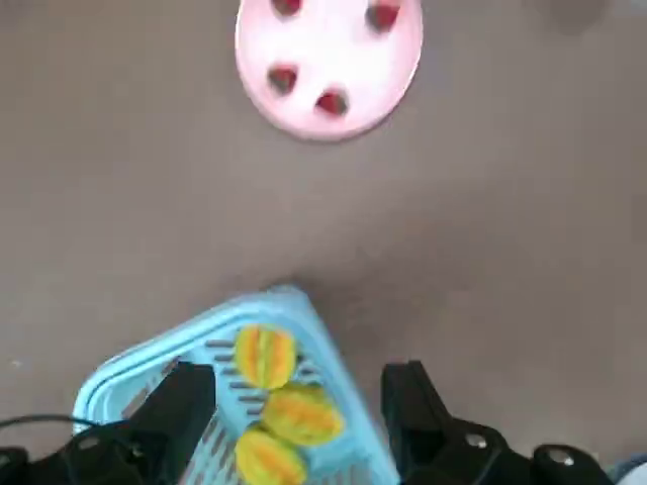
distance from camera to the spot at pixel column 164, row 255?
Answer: 48.8 centimeters
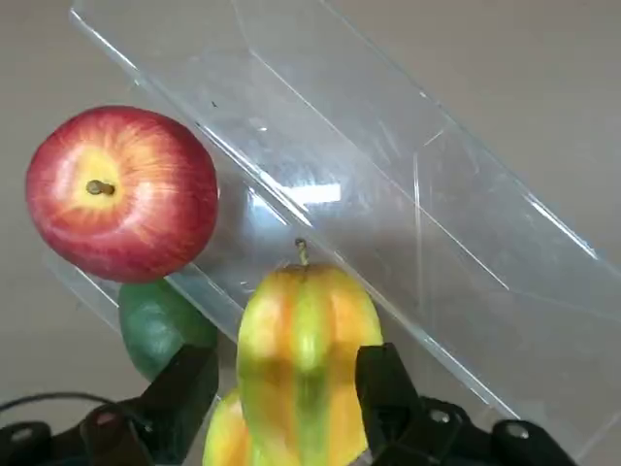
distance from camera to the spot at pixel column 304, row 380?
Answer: 15.5 centimeters
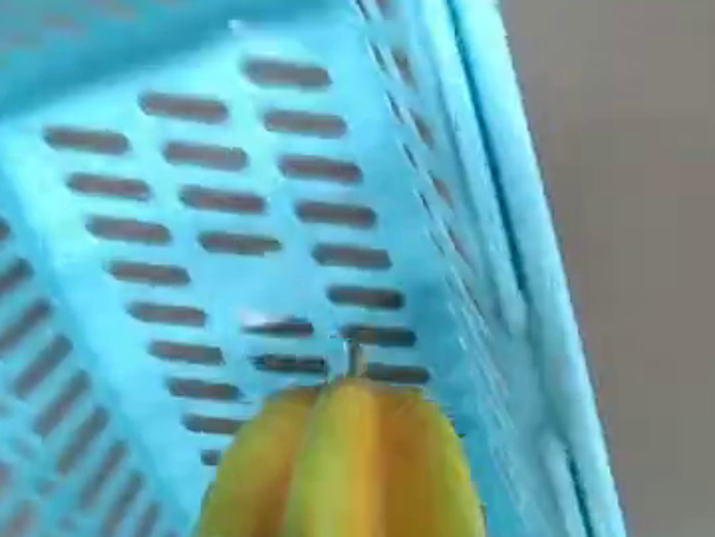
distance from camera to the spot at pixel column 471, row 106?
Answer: 17.5 centimeters
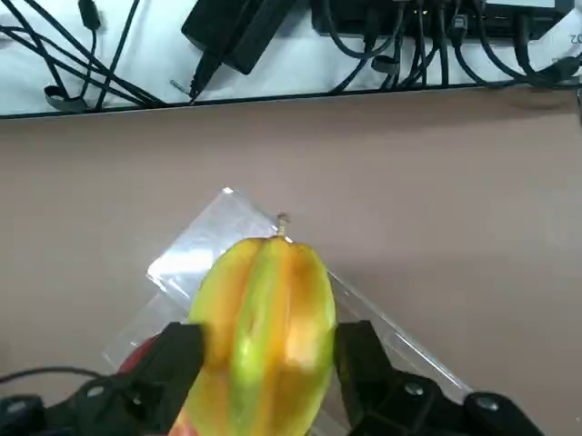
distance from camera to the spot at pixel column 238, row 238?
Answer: 20.7 centimeters
